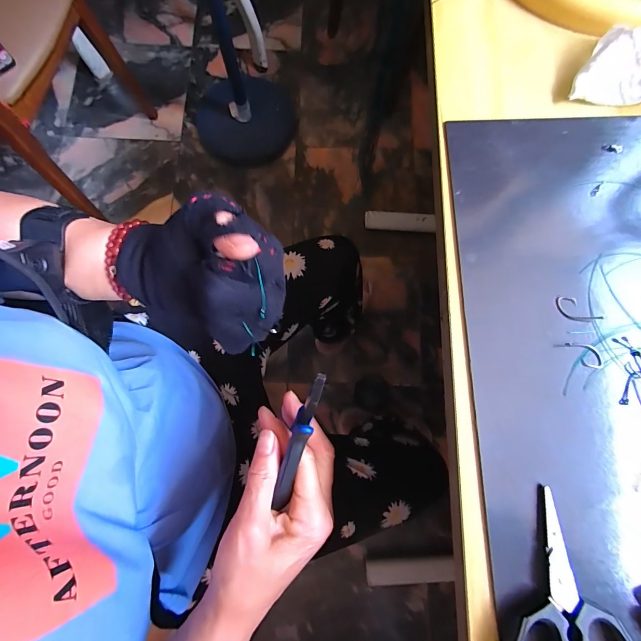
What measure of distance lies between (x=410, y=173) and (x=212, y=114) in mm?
713

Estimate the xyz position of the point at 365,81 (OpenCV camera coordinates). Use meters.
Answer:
(0.156, -0.817, 1.143)

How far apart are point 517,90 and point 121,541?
0.424m

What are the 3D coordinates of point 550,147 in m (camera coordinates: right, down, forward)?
(0.152, -0.114, 0.220)

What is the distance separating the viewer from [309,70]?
1.221m

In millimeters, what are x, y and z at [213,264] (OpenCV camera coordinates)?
(-64, -34, 199)

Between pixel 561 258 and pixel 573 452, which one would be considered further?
pixel 561 258

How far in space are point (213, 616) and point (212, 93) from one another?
4.690 feet

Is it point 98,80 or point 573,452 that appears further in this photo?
point 98,80

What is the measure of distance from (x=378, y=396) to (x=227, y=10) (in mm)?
1519

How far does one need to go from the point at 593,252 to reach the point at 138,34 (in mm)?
1697

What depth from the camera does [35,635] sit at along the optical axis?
166mm

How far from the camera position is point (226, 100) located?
1.154 m

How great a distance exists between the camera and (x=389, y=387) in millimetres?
941

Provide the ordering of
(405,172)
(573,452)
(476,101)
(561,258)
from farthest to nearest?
1. (405,172)
2. (476,101)
3. (561,258)
4. (573,452)

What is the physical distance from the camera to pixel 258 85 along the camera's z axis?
1186mm

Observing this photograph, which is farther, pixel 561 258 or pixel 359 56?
pixel 359 56

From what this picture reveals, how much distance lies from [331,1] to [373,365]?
1405 mm

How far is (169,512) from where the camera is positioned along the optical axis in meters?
0.318

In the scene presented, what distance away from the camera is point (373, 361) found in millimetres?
1022

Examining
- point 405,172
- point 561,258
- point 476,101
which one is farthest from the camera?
point 405,172

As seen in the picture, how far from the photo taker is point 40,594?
17.2 cm

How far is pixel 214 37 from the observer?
1.248 meters
